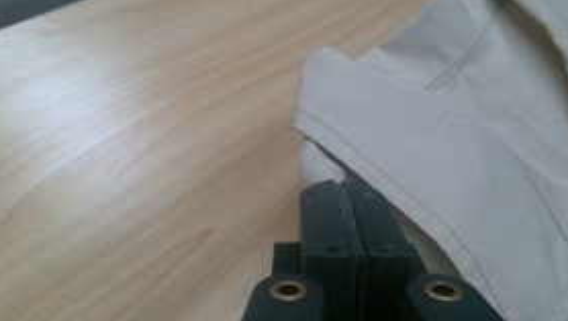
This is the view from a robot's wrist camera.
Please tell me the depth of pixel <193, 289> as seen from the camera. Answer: I'd estimate 0.146 m.
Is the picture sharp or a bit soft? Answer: A bit soft
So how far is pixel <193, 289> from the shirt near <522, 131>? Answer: Straight line: 0.145 m.
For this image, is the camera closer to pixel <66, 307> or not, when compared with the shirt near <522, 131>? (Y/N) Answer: Y.
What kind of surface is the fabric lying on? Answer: It is lying on a light brown surface with a wood grain pattern.
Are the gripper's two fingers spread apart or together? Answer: Together
